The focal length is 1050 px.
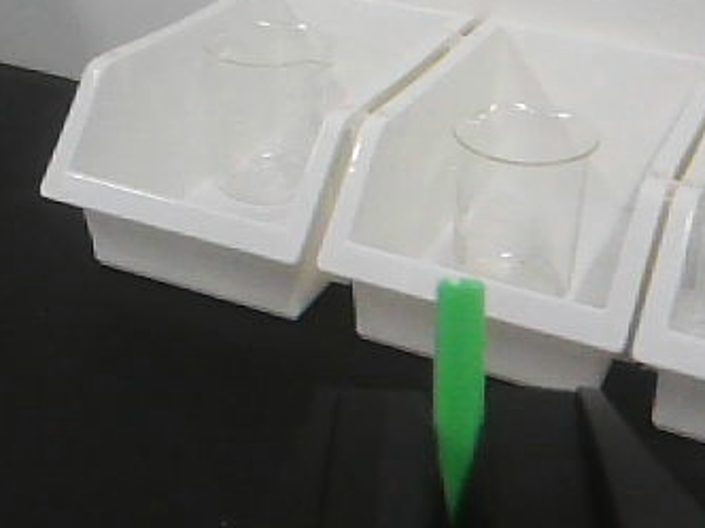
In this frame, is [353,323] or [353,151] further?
[353,323]

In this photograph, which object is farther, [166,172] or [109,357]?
[166,172]

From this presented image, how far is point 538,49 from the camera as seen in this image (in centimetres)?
63.8

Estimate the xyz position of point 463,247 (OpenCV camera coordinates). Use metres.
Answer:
(0.058, -0.009, 0.540)

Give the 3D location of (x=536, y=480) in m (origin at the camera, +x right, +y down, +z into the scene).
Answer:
(0.017, 0.020, 0.096)

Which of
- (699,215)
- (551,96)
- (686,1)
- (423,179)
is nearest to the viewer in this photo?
(699,215)

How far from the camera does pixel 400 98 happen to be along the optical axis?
539 mm

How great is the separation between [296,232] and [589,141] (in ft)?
0.539

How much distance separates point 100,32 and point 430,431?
74.4 centimetres

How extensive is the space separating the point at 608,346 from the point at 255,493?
0.535 feet

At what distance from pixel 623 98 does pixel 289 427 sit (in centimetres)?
29.2

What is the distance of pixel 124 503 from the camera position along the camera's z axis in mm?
457

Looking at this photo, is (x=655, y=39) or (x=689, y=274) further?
(x=655, y=39)

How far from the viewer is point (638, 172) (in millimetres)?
634

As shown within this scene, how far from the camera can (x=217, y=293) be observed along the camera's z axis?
1.892 feet

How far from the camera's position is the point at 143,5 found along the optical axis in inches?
30.44

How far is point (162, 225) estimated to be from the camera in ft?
1.778

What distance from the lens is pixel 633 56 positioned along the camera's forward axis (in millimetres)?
615

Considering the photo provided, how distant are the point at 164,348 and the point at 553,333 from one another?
0.200 m

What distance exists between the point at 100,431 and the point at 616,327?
0.236m

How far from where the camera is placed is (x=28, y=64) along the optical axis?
84.9cm

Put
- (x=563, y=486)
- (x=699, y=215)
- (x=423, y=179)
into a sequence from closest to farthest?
(x=563, y=486)
(x=699, y=215)
(x=423, y=179)

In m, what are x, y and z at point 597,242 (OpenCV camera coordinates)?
(0.147, -0.012, 0.618)
